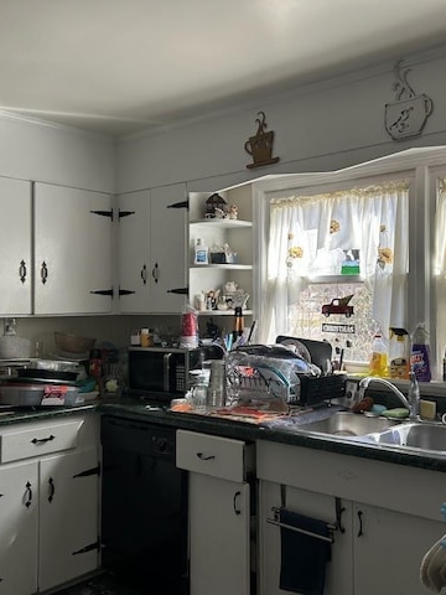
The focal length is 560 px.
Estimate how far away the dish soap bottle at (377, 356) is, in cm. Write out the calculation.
Edge pixels: (379, 329), (379, 377)
Real size ~ 23.9 cm
Apparent size = 377 - 329 = 48 px
Distance from the camera = focal length * real size / apparent size = 560 * 23.9 / 48 = 278.8 cm
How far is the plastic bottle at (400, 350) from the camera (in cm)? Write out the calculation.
Edge pixels: (399, 327), (399, 378)
Real size ~ 24.7 cm
Apparent size = 378 - 327 = 51 px
Distance from the camera = focal length * real size / apparent size = 560 * 24.7 / 51 = 271.2 cm
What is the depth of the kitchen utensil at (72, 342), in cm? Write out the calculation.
Edge pixels: (54, 340), (94, 347)
Real size ~ 25.4 cm
Apparent size = sqrt((94 - 54)**2 + (347 - 340)**2) = 41 px
Distance from the camera = focal length * real size / apparent size = 560 * 25.4 / 41 = 346.9 cm
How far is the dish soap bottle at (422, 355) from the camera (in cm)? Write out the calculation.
Edge pixels: (417, 324), (421, 382)
Real size ~ 26.3 cm
Apparent size = sqrt((421 - 417)**2 + (382 - 324)**2) = 58 px
Distance from the camera = focal length * real size / apparent size = 560 * 26.3 / 58 = 253.9 cm
